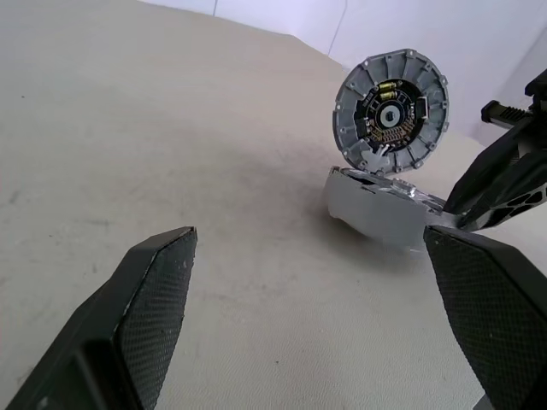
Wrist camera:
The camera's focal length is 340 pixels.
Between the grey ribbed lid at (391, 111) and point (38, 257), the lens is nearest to point (38, 257).
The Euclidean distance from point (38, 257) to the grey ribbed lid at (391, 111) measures 8 in.
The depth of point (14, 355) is 4 in.
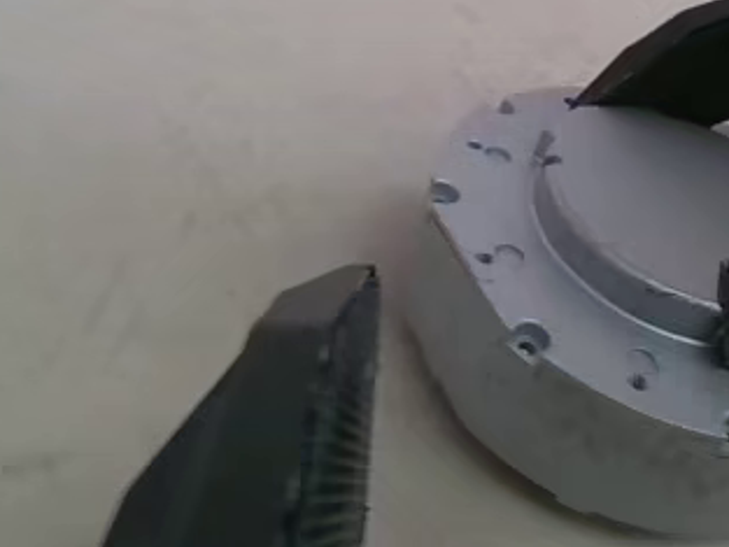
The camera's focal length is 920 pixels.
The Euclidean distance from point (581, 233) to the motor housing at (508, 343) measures 1 in.
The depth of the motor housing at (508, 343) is 5 in.
